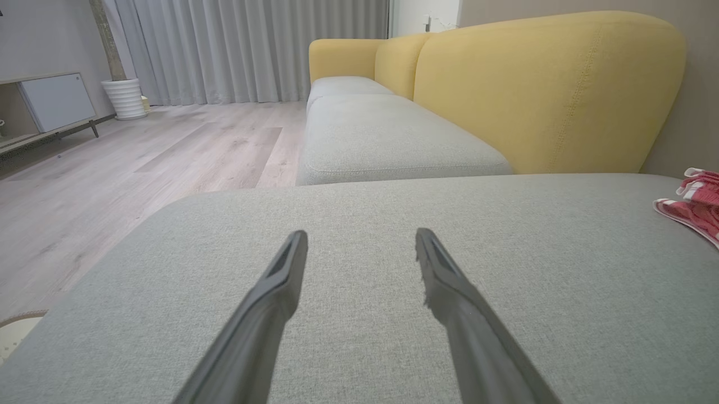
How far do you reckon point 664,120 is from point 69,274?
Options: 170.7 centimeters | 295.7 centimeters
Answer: 170.7 centimeters
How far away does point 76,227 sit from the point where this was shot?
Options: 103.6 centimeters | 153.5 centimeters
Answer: 103.6 centimeters
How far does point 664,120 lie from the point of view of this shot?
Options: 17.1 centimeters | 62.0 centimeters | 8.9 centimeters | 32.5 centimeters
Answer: 62.0 centimeters
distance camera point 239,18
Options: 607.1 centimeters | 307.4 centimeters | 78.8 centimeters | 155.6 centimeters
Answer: 307.4 centimeters
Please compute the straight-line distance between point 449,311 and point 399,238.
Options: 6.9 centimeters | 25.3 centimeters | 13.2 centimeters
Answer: 25.3 centimeters
